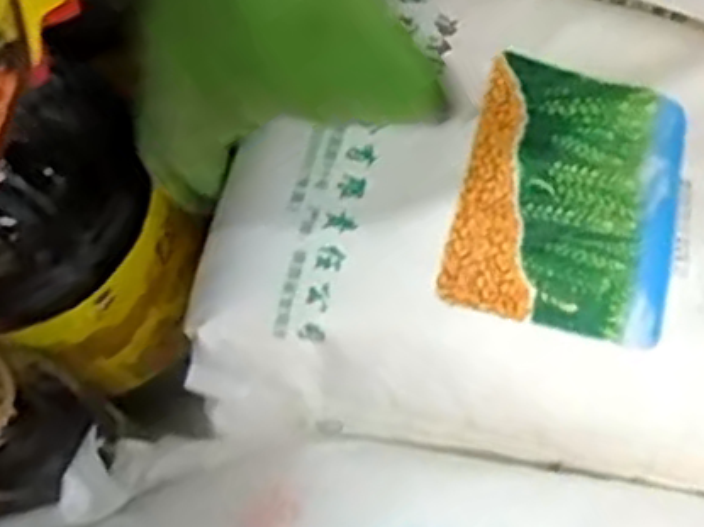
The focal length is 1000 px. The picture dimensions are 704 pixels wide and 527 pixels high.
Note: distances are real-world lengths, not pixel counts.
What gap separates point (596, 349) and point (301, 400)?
0.152 m

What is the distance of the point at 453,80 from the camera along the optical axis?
54.5 centimetres

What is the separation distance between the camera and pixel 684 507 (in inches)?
19.67

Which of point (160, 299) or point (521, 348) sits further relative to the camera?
point (160, 299)

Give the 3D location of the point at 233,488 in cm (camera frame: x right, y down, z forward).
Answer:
(-5.7, 11.4, 53.6)

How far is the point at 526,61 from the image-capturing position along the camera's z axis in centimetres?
55.0

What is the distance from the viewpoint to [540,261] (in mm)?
507

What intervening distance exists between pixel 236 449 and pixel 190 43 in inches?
8.95

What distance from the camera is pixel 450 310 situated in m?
0.498

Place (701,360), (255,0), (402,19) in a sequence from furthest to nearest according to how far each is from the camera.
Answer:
(402,19) → (701,360) → (255,0)

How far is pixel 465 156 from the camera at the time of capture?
0.531 metres

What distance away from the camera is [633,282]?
1.661 ft

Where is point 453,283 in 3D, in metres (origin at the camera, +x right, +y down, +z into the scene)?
(0.052, 0.010, 0.503)

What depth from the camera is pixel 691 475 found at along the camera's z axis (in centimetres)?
50.4

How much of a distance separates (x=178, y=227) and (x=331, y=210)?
101mm

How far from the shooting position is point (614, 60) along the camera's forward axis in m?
0.554

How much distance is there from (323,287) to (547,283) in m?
0.112

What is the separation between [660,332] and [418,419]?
13.3 cm

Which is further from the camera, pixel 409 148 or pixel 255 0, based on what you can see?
pixel 409 148

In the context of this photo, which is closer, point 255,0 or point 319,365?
point 255,0

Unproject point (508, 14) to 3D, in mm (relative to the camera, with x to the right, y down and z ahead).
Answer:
(88, -141, 555)

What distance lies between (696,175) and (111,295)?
318mm

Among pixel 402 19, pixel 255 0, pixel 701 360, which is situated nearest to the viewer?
pixel 255 0
